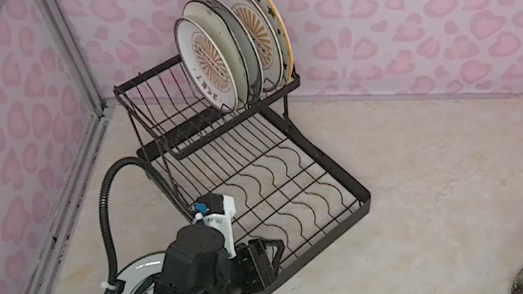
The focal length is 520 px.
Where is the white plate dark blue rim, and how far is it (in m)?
(242, 34), 0.823 m
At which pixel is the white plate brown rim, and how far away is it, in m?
(199, 12), 0.835 m
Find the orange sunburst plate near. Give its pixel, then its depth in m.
(203, 64), 0.959 m
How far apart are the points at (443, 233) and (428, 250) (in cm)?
5.1
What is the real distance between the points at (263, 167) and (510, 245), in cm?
51.0
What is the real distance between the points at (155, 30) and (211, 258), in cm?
68.0
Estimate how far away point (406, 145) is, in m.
1.156
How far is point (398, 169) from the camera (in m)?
1.096
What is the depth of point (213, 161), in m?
1.094
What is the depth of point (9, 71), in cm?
95.1
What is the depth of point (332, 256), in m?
0.973
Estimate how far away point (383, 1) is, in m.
1.072
